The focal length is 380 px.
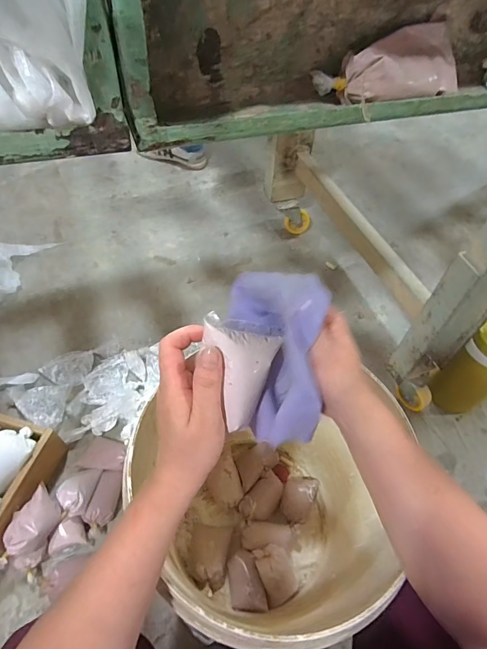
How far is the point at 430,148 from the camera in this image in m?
1.482

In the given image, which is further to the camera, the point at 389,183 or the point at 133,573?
the point at 389,183

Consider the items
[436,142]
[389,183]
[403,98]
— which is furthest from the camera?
[436,142]

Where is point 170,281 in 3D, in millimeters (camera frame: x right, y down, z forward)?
(-189, -112, 1008)

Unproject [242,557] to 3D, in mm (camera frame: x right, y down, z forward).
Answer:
(-1, 377, 614)

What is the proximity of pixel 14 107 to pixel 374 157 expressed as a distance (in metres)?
1.516

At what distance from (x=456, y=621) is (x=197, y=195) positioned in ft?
3.872

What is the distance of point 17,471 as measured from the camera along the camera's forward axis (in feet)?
2.028

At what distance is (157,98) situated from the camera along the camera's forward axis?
24.3 cm

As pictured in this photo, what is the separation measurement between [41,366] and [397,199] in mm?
1155

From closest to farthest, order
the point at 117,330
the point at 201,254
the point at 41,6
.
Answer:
the point at 41,6
the point at 117,330
the point at 201,254

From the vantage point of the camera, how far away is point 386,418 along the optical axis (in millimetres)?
312

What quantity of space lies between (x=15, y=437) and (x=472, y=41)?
30.28 inches

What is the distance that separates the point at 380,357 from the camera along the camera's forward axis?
91.4 centimetres

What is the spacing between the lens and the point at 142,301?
3.170 ft

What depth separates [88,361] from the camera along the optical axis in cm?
84.0

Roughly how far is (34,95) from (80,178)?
1227mm

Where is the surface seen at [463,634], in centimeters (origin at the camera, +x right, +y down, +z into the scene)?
(16.7, 23.6, 28.4)

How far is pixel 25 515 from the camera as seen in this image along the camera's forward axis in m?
0.595

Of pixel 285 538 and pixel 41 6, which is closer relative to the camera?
pixel 41 6

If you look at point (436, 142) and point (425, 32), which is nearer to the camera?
point (425, 32)

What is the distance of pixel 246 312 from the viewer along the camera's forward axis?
321 mm

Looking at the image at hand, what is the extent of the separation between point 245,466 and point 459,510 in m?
0.451
